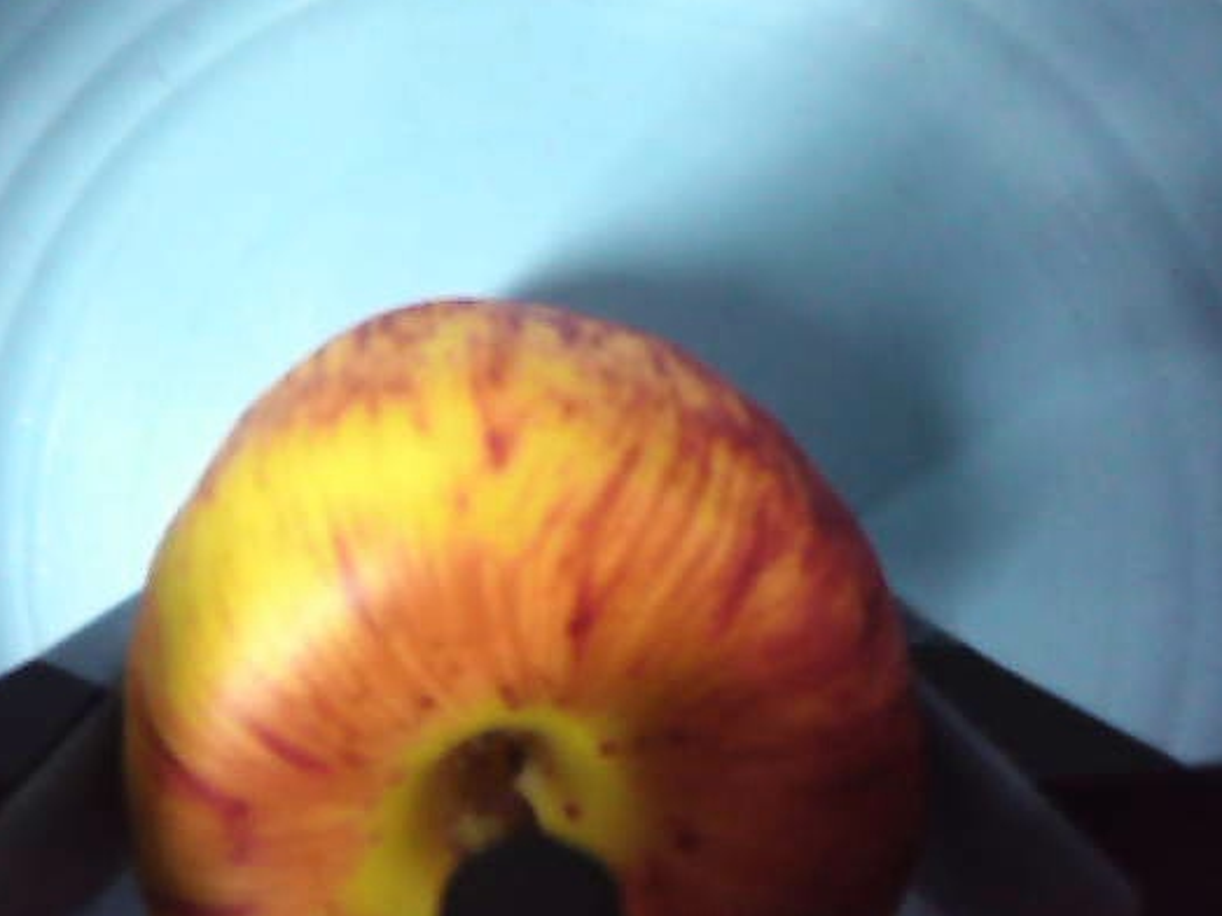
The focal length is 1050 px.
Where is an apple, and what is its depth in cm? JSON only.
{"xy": [519, 620], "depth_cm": 8.0}
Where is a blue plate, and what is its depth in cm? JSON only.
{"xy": [101, 223], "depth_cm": 14.4}
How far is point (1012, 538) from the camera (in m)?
0.129
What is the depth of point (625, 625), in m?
0.081
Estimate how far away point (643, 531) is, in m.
0.082
